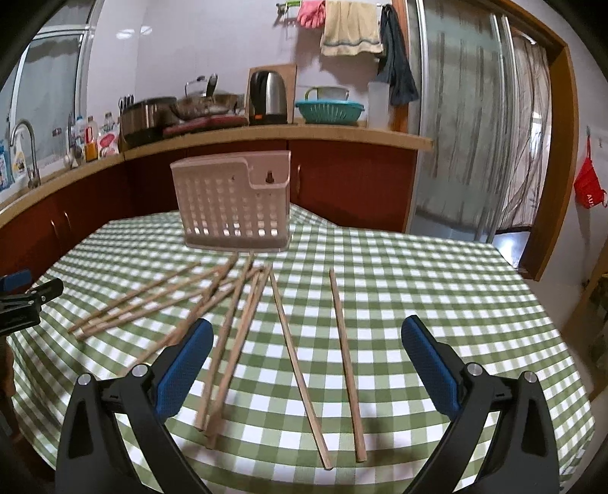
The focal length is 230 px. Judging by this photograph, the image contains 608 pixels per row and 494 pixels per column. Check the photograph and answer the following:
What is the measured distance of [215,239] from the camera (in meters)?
0.353

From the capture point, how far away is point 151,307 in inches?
9.49

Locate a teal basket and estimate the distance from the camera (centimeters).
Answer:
[328, 112], 77.3 centimeters

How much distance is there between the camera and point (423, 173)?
1.275m

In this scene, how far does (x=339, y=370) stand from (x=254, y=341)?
8.7 cm

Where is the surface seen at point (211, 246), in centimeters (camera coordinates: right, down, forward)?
(-15.4, -1.6, 36.0)

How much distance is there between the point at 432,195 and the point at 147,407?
1.625 metres

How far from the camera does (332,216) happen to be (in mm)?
702

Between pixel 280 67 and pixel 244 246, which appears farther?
pixel 280 67

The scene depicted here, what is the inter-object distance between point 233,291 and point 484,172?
1676 mm

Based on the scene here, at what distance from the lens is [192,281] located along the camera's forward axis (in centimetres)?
28.9

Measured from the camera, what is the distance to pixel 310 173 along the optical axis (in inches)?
25.36

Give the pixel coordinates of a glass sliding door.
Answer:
(475, 133)

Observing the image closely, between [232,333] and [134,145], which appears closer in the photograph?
[232,333]

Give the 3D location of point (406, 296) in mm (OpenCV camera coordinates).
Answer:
(126, 50, 272)

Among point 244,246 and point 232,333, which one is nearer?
point 232,333

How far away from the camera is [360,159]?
23.46 inches

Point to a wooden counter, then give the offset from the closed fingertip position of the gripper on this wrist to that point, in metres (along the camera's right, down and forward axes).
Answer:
(266, 135), offset (-0.111, -0.375, 0.456)

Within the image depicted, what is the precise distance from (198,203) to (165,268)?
114mm

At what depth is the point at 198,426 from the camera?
12.9 centimetres

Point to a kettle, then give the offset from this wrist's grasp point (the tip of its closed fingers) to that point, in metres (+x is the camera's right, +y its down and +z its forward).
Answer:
(268, 96), offset (-0.131, -0.594, 0.538)
